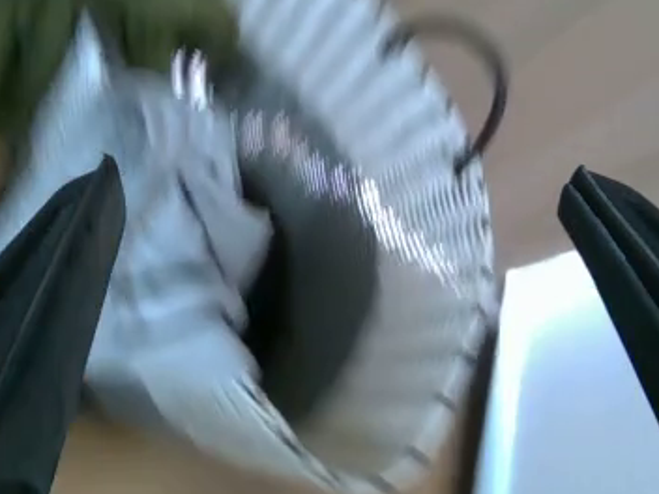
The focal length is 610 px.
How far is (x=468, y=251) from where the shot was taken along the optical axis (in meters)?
0.547

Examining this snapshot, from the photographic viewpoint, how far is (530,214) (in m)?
0.982

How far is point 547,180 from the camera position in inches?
36.52

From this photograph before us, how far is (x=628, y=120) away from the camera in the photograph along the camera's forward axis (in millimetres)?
791

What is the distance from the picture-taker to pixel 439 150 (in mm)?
568

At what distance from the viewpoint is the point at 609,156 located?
2.800 feet
